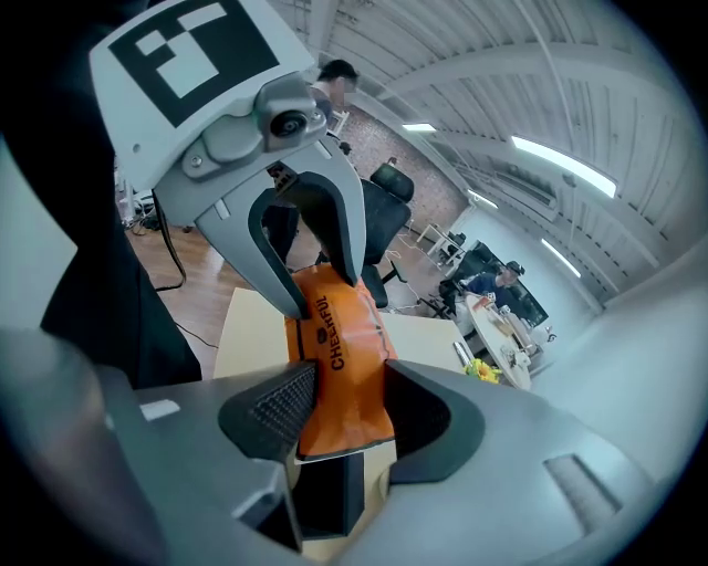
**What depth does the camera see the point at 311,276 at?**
Estimated at 13.1 cm.

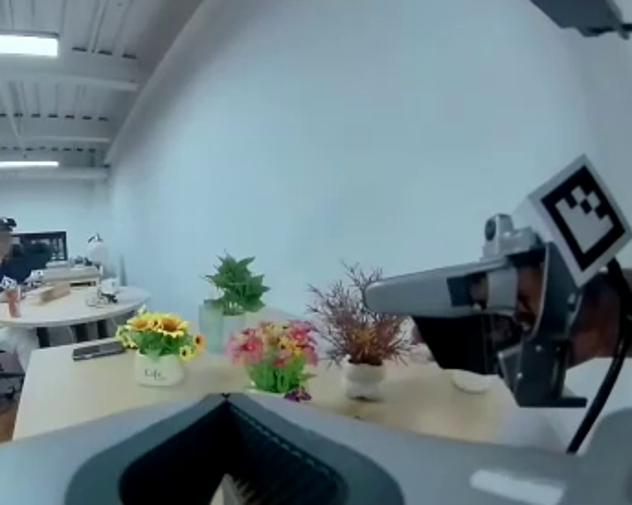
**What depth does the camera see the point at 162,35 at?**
Estimated at 183.4 cm.

